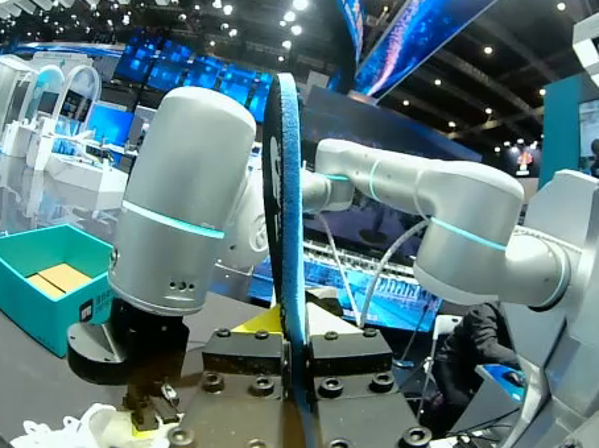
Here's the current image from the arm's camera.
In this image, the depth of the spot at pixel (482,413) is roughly 0.75 m.
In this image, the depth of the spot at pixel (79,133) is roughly 4.07 m.
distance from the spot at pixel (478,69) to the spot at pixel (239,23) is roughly 5.25 m
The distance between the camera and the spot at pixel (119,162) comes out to 5.01 m.
